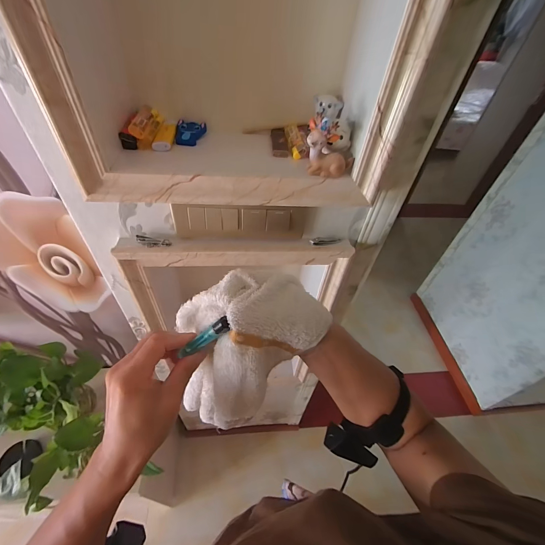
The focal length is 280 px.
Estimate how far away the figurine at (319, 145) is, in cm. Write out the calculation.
Edges: (327, 117), (327, 178)
Real size ≈ 7.5 cm
Size in pixels = 178 - 117 = 61 px
Distance from the camera = focal length * real size / size in pixels = 280 * 7.5 / 61 = 34.4 cm
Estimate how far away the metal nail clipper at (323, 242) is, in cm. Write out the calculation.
Edges: (309, 241), (341, 241)
Real size ≈ 5.3 cm
Size in pixels = 341 - 309 = 32 px
Distance from the camera = focal length * real size / size in pixels = 280 * 5.3 / 32 = 46.4 cm
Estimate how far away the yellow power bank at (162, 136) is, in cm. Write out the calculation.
Edges: (164, 122), (164, 151)
Real size ≈ 4.2 cm
Size in pixels = 151 - 122 = 29 px
Distance from the camera = focal length * real size / size in pixels = 280 * 4.2 / 29 = 40.6 cm
